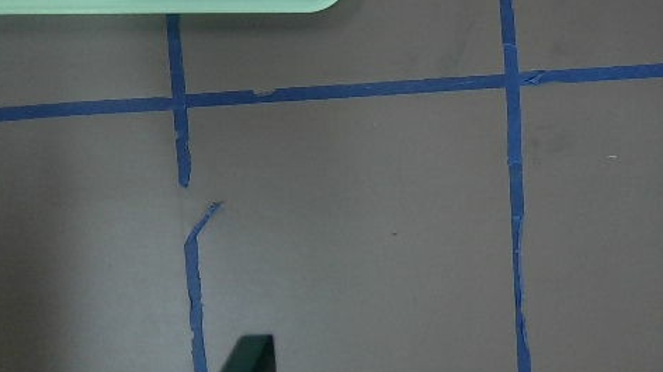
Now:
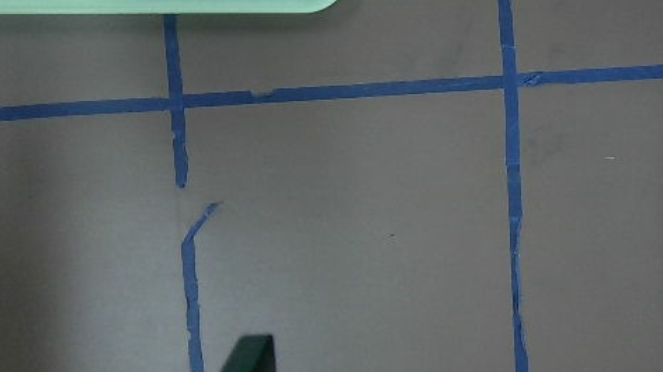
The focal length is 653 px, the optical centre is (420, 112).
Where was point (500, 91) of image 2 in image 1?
[502, 90]
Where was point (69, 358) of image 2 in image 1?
[72, 358]
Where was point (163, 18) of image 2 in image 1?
[166, 18]
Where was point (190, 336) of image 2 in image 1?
[193, 335]
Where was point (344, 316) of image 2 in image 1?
[347, 315]
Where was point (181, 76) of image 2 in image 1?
[184, 76]
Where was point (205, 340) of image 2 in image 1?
[208, 339]
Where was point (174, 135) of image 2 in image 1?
[177, 135]
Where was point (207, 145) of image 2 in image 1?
[209, 144]
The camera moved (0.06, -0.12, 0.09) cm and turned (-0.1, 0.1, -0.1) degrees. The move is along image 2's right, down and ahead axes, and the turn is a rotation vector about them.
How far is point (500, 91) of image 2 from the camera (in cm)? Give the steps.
Same point in image 1: (502, 90)
Lens distortion: small
Corrected for the turn = (502, 90) rotated by (0.1, -0.1, 0.1) degrees = (501, 89)
Parallax in y = 89 - 91 = -2 px, too small to triangulate
Depth by eye: about 47.9 cm
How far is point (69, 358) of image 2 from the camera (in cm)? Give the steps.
Same point in image 1: (72, 358)
Lens distortion: small
Corrected for the turn = (72, 358) rotated by (0.1, -0.1, 0.1) degrees = (70, 356)
Parallax in y = 356 - 358 = -2 px, too small to triangulate
Depth by eye: about 48.6 cm
